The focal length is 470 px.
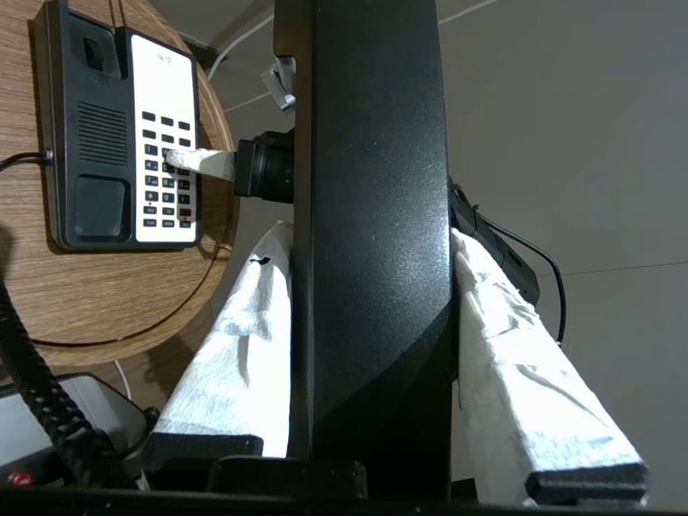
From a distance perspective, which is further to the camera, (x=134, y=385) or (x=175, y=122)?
(x=134, y=385)

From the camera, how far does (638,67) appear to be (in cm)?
74.0

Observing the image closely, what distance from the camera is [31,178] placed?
1.310 ft

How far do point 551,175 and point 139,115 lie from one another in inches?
26.15

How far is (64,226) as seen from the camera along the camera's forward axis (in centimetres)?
39.3

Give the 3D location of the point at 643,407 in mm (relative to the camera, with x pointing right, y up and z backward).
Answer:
(478, -238, -743)

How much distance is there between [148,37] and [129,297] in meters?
0.268

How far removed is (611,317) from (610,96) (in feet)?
1.175

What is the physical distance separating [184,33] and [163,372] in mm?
786

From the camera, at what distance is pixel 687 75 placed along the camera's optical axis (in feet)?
2.324

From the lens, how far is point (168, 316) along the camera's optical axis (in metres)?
0.518

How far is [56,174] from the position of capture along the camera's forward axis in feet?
1.293

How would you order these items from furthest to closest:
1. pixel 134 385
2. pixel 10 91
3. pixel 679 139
pixel 134 385, pixel 679 139, pixel 10 91

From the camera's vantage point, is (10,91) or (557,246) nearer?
(10,91)

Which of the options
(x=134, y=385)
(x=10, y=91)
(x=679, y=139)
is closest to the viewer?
(x=10, y=91)

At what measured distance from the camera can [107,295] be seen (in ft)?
1.501

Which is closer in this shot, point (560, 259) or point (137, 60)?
point (137, 60)

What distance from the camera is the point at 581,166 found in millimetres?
785

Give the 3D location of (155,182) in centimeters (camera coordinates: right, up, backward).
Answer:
(-19.1, 7.6, -46.1)

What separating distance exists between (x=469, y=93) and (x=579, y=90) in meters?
0.186

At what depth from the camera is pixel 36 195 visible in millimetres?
402

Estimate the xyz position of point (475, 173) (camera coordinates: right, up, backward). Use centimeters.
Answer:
(24.7, 15.7, -87.7)

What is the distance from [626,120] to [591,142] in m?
0.056
